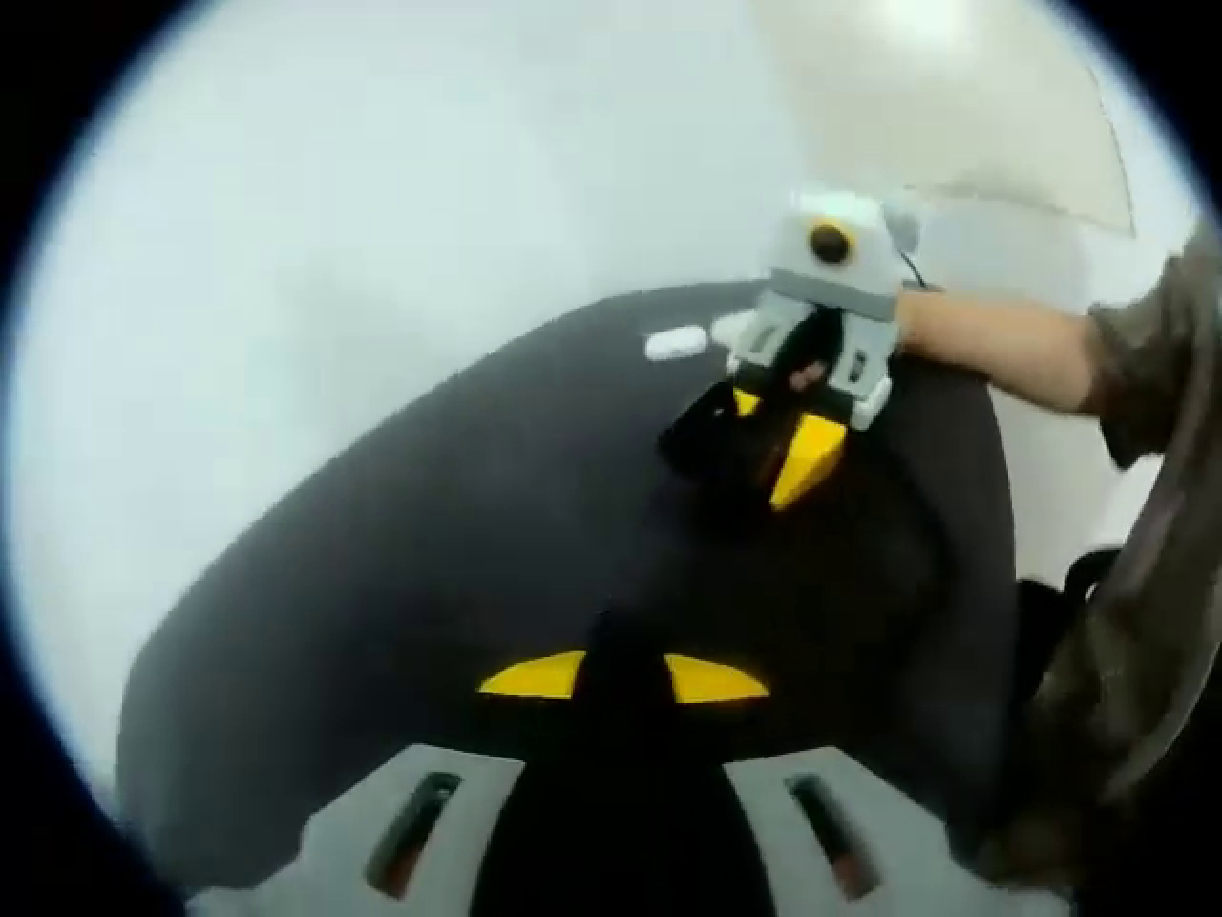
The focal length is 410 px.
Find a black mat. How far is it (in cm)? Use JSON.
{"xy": [440, 554], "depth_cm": 21.5}
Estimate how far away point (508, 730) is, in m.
0.069
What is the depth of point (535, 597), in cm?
17.0
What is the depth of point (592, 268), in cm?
79.7
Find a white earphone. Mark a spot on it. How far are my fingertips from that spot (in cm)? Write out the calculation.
Where the fingertips would meet: pixel (618, 626), depth: about 12.4 cm
White earphone: pixel (674, 346), depth: about 36.3 cm
Forward = object depth - fingertip depth = 36.3 - 12.4 = 23.9 cm
Right of the fingertips: about 4.8 cm
Down from the fingertips: about -16.6 cm
Total distance = sqrt(forward^2 + right^2 + down^2) = sqrt(23.9^2 + 4.8^2 + (-16.6)^2) = 29.5 cm
